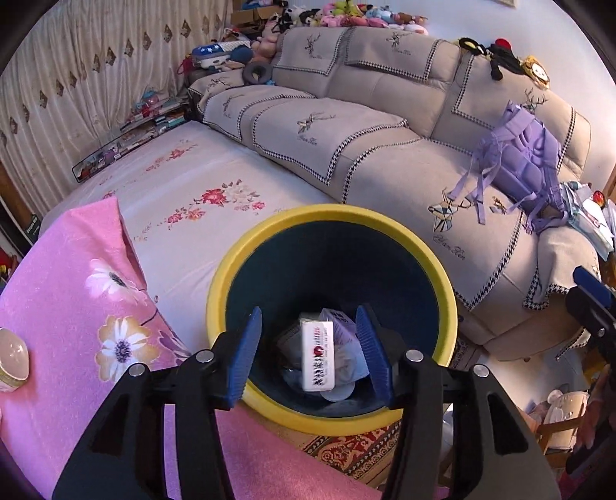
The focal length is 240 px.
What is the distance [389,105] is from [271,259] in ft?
3.873

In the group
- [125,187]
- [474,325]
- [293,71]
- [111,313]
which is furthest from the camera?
[293,71]

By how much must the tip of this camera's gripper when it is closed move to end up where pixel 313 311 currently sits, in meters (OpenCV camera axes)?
(0.013, 0.065, 0.271)

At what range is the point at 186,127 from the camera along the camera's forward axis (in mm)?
1684

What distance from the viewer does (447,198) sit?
60.5 cm

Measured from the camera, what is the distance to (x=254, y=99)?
1.172 m

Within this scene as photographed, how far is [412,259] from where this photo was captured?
0.242m

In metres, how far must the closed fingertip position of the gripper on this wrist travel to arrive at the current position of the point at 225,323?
0.099

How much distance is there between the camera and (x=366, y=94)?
107.7 cm

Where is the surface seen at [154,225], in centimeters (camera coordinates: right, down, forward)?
(-70.5, -13.1, 93.6)

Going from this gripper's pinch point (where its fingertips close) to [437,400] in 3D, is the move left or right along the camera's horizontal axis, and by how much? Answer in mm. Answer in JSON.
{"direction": "right", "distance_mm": 39}

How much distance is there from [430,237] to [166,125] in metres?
2.240

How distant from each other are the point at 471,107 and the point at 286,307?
3.760 ft

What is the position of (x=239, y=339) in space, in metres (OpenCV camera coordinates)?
(-0.025, 0.033, 0.085)

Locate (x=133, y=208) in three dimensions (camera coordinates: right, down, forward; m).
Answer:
(-0.939, -0.244, 1.026)

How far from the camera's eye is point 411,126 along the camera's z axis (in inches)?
38.89

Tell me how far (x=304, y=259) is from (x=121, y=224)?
26.4cm

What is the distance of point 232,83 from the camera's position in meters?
1.412

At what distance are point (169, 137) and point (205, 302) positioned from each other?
166.1 centimetres

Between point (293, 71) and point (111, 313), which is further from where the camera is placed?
point (293, 71)

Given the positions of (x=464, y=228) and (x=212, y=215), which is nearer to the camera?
(x=464, y=228)

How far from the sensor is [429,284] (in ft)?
0.725

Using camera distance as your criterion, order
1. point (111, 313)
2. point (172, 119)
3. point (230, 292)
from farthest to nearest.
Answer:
point (172, 119), point (230, 292), point (111, 313)

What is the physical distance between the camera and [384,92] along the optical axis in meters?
0.995

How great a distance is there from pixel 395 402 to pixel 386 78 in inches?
54.89

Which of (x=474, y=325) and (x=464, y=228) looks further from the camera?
(x=474, y=325)

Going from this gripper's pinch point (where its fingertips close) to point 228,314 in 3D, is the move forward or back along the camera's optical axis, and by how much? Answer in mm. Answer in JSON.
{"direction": "forward", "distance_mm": 75}
